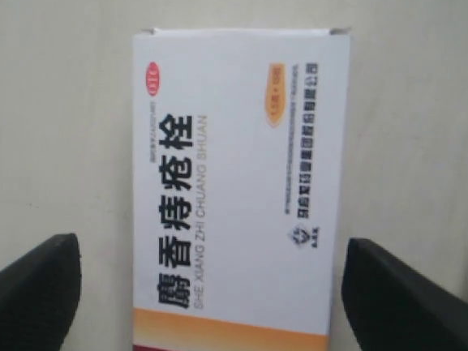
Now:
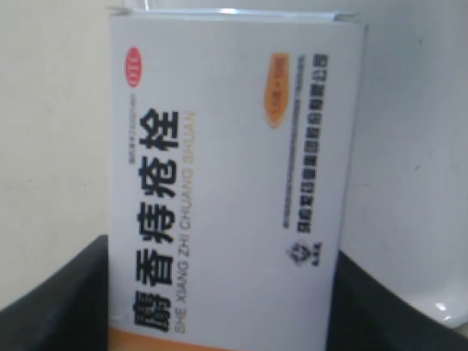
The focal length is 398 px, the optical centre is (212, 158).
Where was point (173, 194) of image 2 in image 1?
moved
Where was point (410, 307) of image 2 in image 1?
on the gripper
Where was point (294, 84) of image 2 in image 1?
moved
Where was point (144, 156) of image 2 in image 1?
moved
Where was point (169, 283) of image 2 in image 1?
moved
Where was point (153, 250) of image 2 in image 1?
moved
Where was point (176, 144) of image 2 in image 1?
moved
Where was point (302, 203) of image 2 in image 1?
moved
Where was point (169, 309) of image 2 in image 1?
moved
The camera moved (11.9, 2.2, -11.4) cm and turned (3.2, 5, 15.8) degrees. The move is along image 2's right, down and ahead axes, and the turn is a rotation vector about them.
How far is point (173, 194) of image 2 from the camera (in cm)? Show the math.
In image 1: it moved, so can't triangulate
Depth ≈ 9.6 cm
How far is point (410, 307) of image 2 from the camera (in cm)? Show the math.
In image 1: it moves with the camera, so can't triangulate
Depth ≈ 8.1 cm
